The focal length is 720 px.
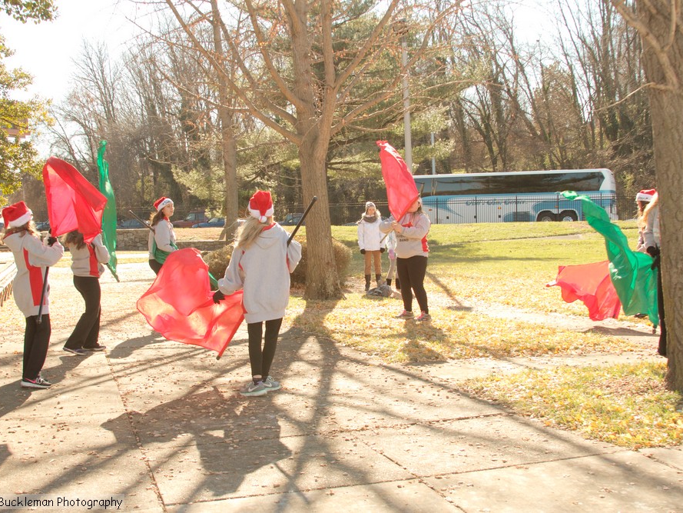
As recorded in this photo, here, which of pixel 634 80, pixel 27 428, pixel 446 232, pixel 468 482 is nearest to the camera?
pixel 468 482

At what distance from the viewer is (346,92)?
11204 mm

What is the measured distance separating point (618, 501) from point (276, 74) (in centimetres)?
839

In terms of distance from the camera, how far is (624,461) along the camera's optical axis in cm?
427

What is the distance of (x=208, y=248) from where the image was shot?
2788cm

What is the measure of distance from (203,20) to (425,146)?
58.2ft

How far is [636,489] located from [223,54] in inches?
379

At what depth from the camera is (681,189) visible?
534 cm

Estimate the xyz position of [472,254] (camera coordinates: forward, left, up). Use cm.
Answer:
(2388, -435, 8)

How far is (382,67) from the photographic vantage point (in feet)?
67.0

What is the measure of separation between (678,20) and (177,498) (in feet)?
15.3

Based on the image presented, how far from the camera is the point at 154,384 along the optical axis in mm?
6494

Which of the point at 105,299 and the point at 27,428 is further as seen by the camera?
the point at 105,299

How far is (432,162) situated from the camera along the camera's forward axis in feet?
142

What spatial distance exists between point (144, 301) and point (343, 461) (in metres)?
3.38

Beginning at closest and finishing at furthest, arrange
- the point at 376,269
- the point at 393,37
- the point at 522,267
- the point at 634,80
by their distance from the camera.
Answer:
1. the point at 393,37
2. the point at 376,269
3. the point at 522,267
4. the point at 634,80

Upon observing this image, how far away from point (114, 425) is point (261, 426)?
3.53ft

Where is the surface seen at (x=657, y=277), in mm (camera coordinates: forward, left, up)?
(7860, -3435, -226)

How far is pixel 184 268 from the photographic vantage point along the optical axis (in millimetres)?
7058

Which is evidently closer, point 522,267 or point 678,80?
point 678,80

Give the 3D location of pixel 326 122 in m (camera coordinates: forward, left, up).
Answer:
(10.94, 0.23, 2.03)

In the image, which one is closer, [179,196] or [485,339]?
[485,339]

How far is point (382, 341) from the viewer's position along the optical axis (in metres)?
8.15
